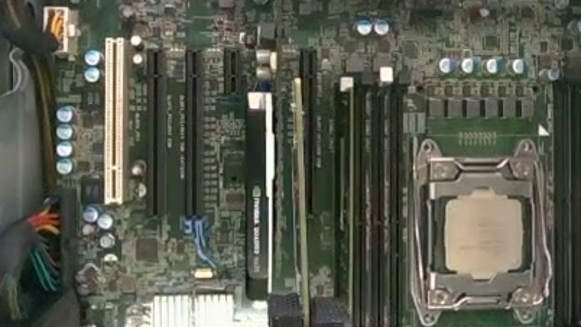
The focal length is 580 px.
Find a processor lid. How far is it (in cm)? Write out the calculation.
Position in the image: (486, 232)
Edge pixels: (483, 190), (483, 278)
Size in pixels = 278 − 190 = 88 px
True size ≈ 4.8 cm
Depth = focal length × true size ÷ size in pixels = 580 × 4.8 ÷ 88 = 31.6 cm
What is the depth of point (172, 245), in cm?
30.9
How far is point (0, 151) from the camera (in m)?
0.26
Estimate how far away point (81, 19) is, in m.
0.31
